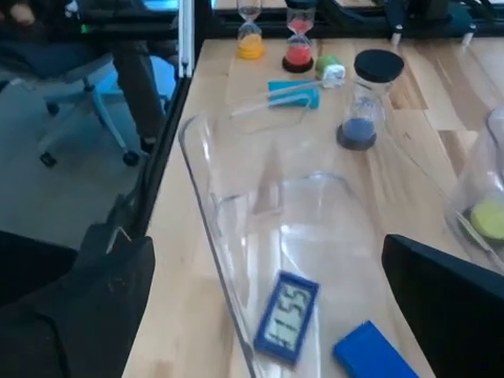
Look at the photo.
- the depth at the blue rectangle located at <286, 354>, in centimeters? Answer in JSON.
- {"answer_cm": 23.9}
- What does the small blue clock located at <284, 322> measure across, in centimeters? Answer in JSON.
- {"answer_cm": 3.2}
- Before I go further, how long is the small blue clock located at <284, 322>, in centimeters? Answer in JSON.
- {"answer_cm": 6.3}
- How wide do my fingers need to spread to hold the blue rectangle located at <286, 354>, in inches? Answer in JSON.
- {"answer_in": 1.2}
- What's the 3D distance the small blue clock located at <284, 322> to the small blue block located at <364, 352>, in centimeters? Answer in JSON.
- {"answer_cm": 5.8}
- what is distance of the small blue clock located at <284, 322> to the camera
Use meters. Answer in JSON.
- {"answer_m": 0.253}
